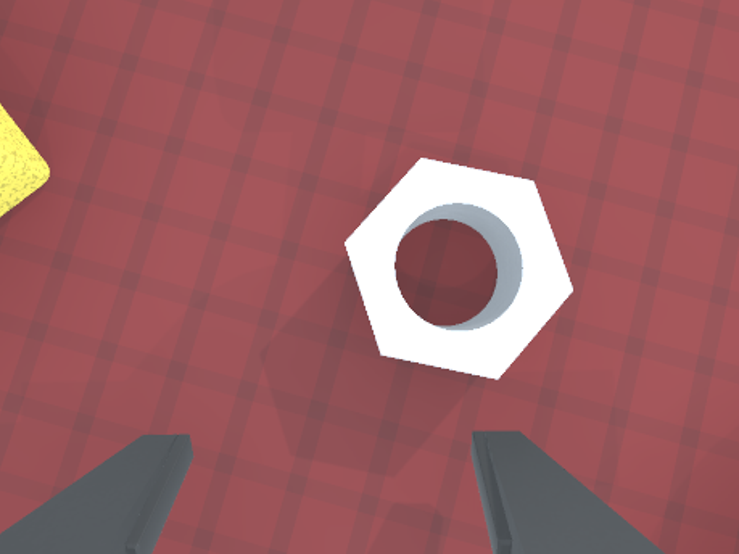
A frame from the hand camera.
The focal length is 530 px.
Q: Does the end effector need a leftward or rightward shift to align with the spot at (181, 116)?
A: left
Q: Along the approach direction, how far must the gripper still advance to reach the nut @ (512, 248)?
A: 1.7 cm
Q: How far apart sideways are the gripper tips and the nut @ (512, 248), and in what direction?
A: 3.6 cm to the right
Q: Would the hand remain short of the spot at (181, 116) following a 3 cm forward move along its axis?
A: yes
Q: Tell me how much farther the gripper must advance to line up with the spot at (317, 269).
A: 2.9 cm
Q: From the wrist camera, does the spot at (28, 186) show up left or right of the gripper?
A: left
